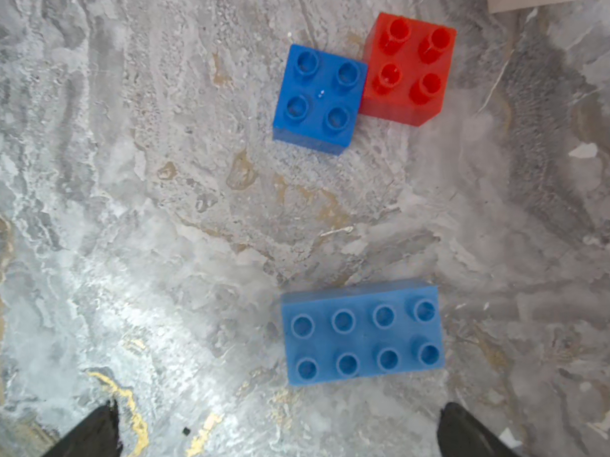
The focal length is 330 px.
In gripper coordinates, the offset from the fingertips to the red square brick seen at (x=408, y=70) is 5.0 cm to the right, 8.3 cm up and 8.4 cm forward.
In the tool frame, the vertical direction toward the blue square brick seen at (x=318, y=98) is up.
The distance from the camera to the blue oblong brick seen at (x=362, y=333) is 13.3 cm.
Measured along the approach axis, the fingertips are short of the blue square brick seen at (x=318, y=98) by 7.9 cm.
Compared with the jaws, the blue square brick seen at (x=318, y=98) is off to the right.
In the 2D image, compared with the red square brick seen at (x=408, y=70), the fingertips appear lower.
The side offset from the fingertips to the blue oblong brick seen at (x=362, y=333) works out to 3.2 cm to the right.
